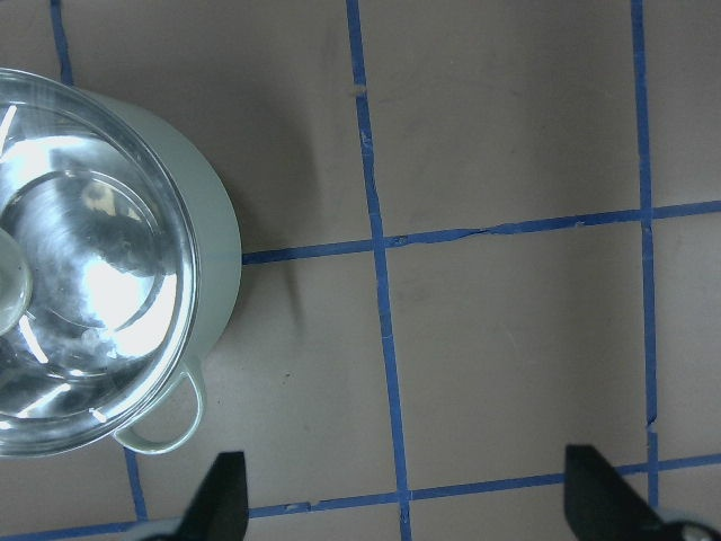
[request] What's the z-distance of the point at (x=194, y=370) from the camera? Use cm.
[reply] The camera is 37.1 cm from the point at (x=194, y=370).
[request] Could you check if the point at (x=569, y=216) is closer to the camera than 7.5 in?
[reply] No
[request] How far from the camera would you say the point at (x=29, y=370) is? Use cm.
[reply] 38.1 cm, roughly.
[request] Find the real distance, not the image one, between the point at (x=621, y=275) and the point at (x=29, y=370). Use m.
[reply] It comes to 0.486 m.
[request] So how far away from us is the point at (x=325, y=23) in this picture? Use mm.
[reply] 429 mm, roughly.
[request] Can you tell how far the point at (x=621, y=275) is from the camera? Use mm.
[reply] 463 mm.
